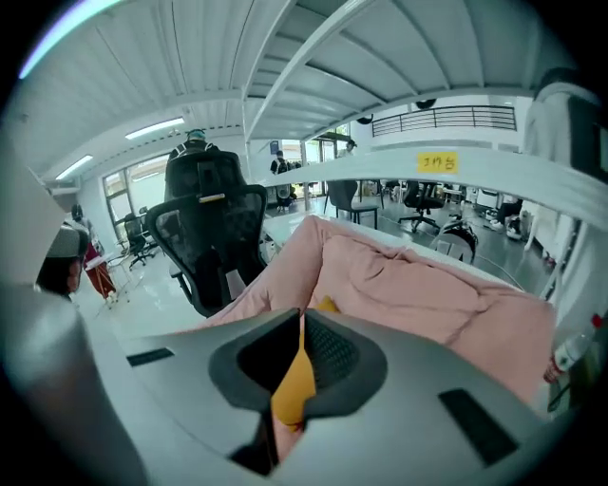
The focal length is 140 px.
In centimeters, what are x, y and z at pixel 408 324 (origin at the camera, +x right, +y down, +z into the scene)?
(17.6, 14.2, 19.0)

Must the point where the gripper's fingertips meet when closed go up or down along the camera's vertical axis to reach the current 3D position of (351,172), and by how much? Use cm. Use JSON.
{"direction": "up", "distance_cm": 20.3}

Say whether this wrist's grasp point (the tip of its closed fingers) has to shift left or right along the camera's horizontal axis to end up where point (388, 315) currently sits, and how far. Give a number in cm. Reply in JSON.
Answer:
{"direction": "right", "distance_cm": 15.9}

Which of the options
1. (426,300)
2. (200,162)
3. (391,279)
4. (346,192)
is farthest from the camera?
(346,192)

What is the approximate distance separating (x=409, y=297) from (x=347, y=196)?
1154 millimetres

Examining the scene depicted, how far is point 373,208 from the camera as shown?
1337 millimetres

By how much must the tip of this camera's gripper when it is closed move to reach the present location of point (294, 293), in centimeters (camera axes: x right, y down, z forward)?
(-2.5, 11.2, 31.8)

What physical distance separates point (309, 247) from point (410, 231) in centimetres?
201.9

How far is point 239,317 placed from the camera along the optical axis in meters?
0.410

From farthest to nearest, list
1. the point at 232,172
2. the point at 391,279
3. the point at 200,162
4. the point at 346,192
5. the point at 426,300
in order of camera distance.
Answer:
the point at 346,192, the point at 232,172, the point at 200,162, the point at 391,279, the point at 426,300

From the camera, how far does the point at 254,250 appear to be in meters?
0.735

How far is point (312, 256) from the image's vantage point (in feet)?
1.410

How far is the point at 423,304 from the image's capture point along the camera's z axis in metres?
0.181

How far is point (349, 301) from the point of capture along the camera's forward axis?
11.79 inches

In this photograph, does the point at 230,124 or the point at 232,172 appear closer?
the point at 232,172

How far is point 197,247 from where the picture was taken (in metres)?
0.524

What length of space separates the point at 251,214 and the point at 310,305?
469mm

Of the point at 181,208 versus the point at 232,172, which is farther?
the point at 232,172

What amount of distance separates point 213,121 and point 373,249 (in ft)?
15.160

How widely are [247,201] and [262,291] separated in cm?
38.6

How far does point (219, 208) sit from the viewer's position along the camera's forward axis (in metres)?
0.509

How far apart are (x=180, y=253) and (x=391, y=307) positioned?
73.0 cm

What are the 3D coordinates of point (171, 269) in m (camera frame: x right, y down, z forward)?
(-0.791, 0.172, 0.665)

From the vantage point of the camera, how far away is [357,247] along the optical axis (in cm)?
32.9

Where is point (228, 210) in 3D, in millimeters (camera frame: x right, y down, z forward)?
(-310, -123, 540)

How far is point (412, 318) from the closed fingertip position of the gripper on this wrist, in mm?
217

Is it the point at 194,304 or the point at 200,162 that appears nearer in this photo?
the point at 200,162
